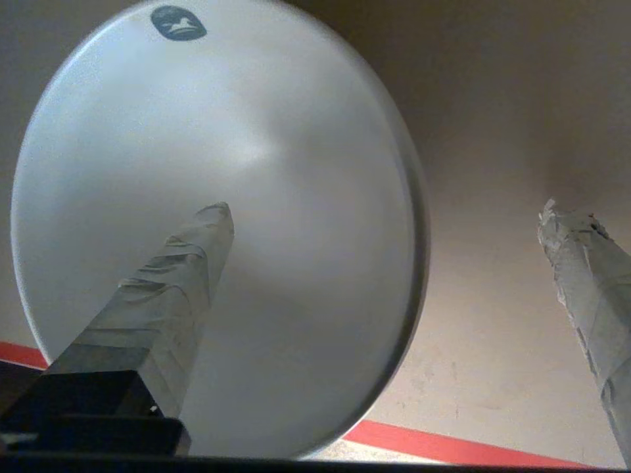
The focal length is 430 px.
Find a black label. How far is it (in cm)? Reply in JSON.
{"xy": [175, 20], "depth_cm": 10.4}
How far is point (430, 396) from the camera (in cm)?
14.9
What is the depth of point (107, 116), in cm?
12.5
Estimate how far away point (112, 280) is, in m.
0.131
